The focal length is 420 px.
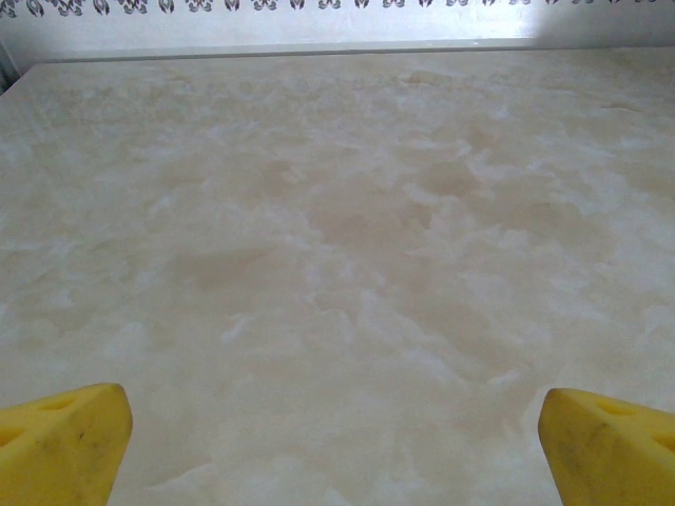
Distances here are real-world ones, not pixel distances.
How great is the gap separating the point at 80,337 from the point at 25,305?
0.131 ft

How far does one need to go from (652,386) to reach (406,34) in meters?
0.36

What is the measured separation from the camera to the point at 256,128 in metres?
0.31

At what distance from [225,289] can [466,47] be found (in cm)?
35.8

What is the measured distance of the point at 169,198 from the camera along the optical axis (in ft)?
0.83

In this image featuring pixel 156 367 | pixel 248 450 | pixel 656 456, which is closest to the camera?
pixel 656 456

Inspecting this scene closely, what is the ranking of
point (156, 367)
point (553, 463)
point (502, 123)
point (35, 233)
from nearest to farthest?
point (553, 463), point (156, 367), point (35, 233), point (502, 123)

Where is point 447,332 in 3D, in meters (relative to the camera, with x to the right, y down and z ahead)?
(0.053, 0.034, 0.187)

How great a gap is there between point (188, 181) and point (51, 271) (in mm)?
93

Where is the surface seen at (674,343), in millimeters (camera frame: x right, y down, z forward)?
(152, 38, 182)

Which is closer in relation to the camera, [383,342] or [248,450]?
[248,450]

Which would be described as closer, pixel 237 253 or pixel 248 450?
pixel 248 450

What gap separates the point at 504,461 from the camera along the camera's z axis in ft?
0.49

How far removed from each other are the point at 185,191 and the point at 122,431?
0.620 ft

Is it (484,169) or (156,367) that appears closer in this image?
(156,367)

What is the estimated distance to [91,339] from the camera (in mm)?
187

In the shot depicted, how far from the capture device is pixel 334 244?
0.23 metres

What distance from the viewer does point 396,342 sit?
0.18 meters

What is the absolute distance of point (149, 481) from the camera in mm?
147

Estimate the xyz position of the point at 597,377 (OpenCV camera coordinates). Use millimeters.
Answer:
(111, 51, 171)

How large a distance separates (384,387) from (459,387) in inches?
1.21

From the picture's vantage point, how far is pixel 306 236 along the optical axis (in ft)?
0.76

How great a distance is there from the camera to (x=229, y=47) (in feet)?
1.33
